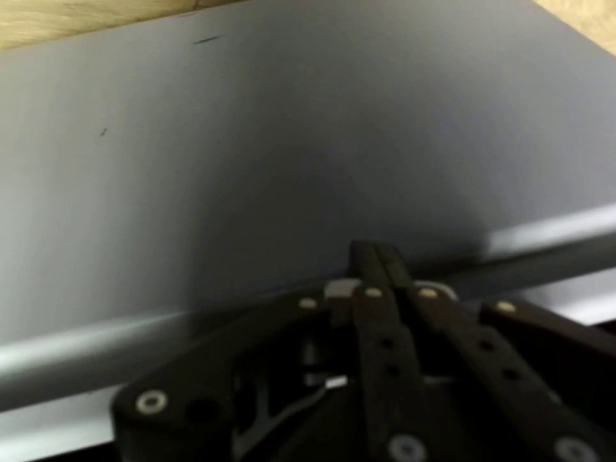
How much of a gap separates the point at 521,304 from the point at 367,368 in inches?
2.16

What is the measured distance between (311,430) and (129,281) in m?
0.112

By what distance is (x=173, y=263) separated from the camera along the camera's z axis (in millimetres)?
177

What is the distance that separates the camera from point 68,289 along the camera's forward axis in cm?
17.2

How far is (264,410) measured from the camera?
0.113 m

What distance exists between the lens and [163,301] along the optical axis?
0.545 ft

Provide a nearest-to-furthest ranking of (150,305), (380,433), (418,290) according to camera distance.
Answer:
(380,433) → (418,290) → (150,305)

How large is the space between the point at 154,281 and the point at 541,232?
143 mm

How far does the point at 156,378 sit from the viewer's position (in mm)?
92

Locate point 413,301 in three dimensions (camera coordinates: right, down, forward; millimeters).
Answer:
(28, 19, 128)

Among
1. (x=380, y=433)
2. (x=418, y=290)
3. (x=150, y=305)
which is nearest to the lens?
(x=380, y=433)

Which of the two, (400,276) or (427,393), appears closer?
(427,393)

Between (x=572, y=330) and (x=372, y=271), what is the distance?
0.053 m

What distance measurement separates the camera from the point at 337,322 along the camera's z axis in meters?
0.122

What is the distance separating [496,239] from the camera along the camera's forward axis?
6.93 inches

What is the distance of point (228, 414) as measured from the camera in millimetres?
88

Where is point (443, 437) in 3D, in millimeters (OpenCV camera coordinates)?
(24, 36, 84)

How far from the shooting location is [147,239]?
0.185 meters

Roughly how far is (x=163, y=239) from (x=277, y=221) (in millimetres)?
46

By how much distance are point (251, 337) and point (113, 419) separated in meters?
0.034

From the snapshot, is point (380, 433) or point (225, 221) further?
point (225, 221)

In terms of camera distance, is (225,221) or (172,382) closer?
(172,382)

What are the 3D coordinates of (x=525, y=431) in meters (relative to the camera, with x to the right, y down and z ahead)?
(0.034, 0.031, 0.076)
